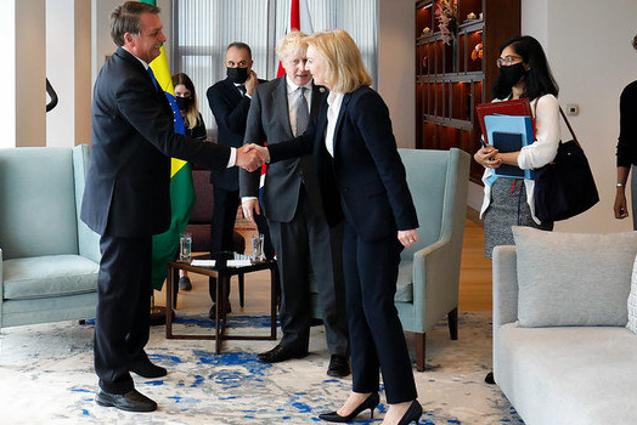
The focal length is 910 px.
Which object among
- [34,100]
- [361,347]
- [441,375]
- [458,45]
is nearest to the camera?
[361,347]

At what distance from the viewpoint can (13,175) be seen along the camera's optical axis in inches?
192

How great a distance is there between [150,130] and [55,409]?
3.95 ft

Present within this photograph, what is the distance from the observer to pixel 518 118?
146 inches

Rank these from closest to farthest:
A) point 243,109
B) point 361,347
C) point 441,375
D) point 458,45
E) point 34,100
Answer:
point 361,347
point 441,375
point 243,109
point 34,100
point 458,45

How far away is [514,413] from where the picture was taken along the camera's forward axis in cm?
367

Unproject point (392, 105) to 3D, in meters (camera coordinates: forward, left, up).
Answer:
(12.81, -1.04, 1.52)

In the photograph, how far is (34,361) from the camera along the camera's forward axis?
444 cm

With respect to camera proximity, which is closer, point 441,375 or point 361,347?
point 361,347

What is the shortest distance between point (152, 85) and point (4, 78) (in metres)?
2.29

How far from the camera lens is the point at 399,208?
125 inches

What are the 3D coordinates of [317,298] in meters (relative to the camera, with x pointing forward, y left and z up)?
(4.52, 0.00, -0.43)

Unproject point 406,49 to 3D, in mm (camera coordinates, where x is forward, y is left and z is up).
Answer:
(12718, -1242, 2304)

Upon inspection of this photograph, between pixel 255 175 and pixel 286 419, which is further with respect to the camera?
pixel 255 175

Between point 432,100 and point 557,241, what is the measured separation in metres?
8.29

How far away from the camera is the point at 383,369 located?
3.33 metres

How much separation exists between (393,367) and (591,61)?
5.11 metres

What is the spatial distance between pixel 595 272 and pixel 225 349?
6.61 ft

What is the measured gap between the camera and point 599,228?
7.71 m

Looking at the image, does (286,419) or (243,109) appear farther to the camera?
(243,109)

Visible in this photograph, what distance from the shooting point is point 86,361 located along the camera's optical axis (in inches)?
175

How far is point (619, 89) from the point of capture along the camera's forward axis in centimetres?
763

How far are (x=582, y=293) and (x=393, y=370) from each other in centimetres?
79
